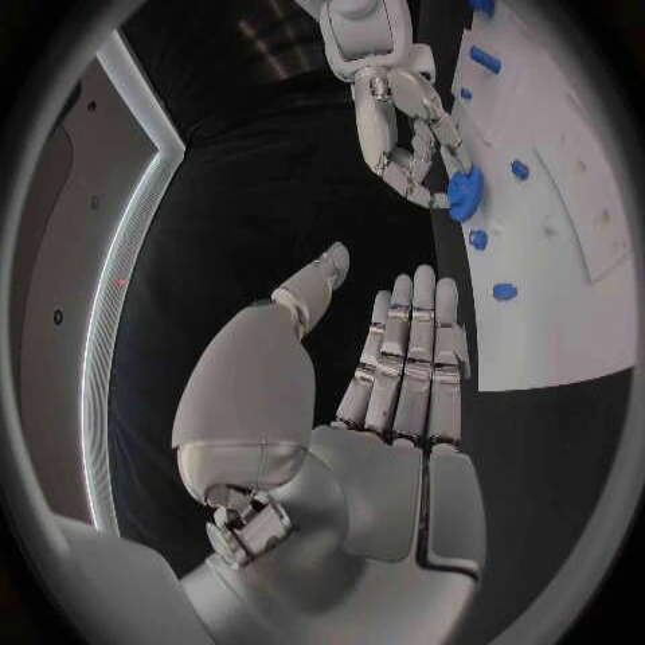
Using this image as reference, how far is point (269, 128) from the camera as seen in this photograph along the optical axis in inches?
35.96

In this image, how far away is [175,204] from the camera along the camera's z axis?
0.830 meters

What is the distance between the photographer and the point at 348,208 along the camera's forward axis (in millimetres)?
682

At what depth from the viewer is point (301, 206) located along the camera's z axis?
0.712 metres

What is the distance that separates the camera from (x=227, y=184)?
2.653 ft

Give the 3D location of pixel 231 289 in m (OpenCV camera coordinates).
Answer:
(-0.352, -0.099, 0.634)

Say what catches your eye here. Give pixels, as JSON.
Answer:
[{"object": "gear", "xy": [464, 195]}]

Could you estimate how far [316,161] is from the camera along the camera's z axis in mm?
775

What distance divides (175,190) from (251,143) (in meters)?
0.602

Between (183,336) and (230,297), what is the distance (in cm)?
23.8

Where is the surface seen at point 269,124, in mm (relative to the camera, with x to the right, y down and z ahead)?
(-381, -1085, 929)

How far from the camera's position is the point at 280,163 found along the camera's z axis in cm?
80.1

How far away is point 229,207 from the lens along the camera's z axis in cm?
76.0

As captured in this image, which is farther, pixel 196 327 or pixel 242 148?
pixel 242 148

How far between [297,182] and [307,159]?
0.497 feet

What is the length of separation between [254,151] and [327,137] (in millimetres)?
435
